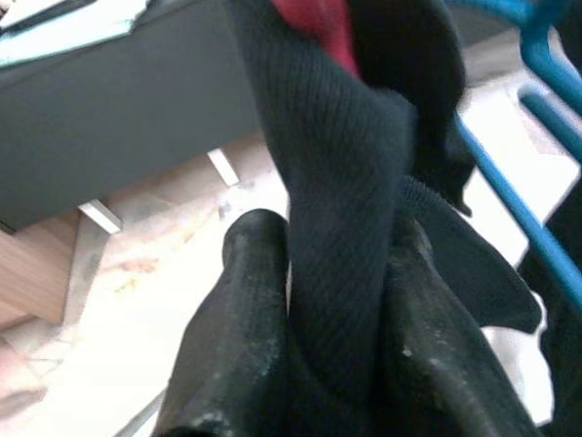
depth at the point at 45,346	95.7 cm
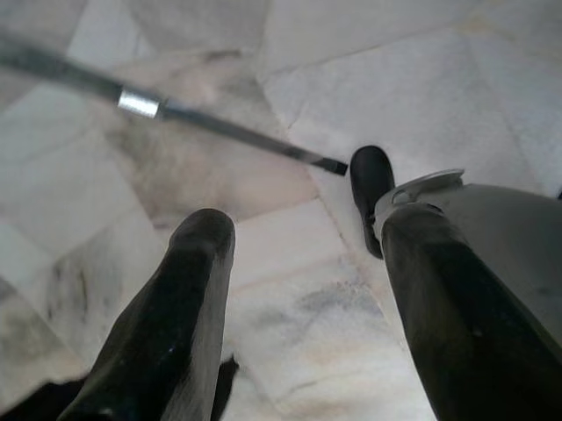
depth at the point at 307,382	66.9 cm
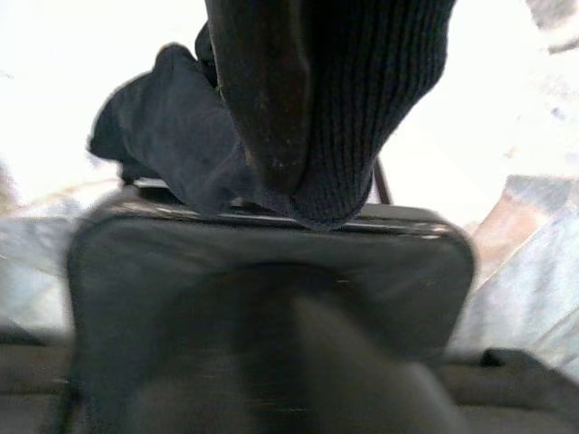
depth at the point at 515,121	69.0 cm
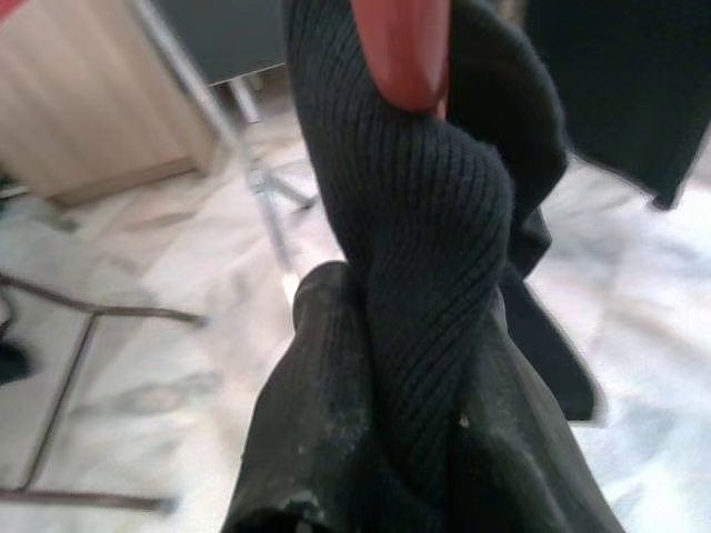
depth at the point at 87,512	83.6 cm
